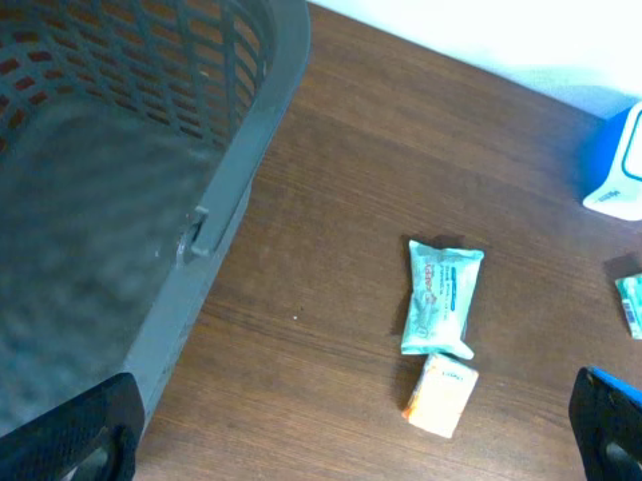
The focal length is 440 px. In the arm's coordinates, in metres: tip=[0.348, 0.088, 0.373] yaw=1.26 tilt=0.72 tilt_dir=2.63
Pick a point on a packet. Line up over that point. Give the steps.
Packet: at (446, 267)
Where the gripper would land: (293, 360)
Error right in the picture ≈ 0.164 m
Error up in the picture ≈ 0.103 m
Picture right, in the arm's axes = (cos(yaw), sin(yaw)) = (cos(1.26), sin(1.26)) = (0.306, 0.952)
Picture up, in the arm's axes = (-sin(yaw), cos(yaw)) = (-0.952, 0.306)
Move = error right · picture right + error up · picture up = 0.164 · (0.306, 0.952) + 0.103 · (-0.952, 0.306) = (-0.048, 0.188) m
Goal = tip + move = (0.348, 0.088) + (-0.048, 0.188) = (0.300, 0.276) m
Length of the move = √((-0.048)² + 0.188²) = 0.194 m
Lined up to begin with (within 0.02 m)? 0.194 ≥ 0.02, so no
